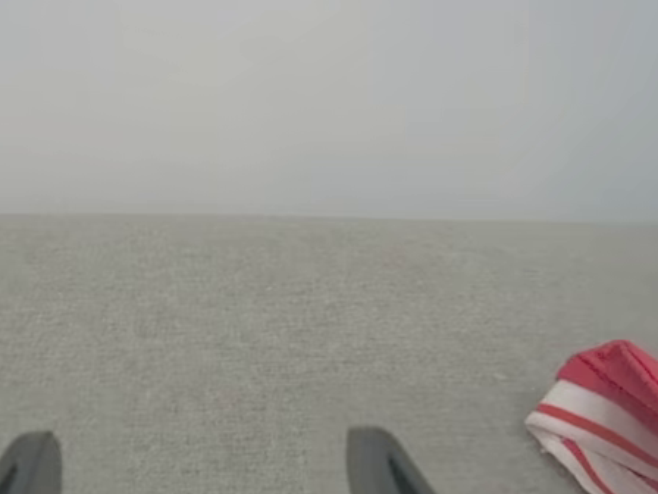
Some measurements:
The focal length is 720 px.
Okay, pixel (554, 331) versus pixel (356, 409): which one's closer to the camera?
1. pixel (554, 331)
2. pixel (356, 409)
Answer:
2. pixel (356, 409)
What's the depth of pixel (88, 40) in this frame?
1. 37 in
2. 21 in
3. 67 in
Answer:
2. 21 in
Judging from the image, how far is pixel (310, 243) from pixel (564, 197)?
1. 7 in
2. 10 in
3. 14 in
Answer:
3. 14 in
Please tell me the depth of pixel (431, 96) as seen from the camera.
1. 35 in
2. 24 in
Answer:
2. 24 in
Of pixel (564, 197) and pixel (310, 243), which sits deeper in the scene?
1. pixel (310, 243)
2. pixel (564, 197)
Answer:
2. pixel (564, 197)
distance camera pixel (530, 134)
1. 12 in
2. 25 in
3. 50 in
Answer:
2. 25 in
Give the 3D distance separating pixel (554, 331) and pixel (431, 96).
1. 6 in
2. 13 in
Answer:
2. 13 in
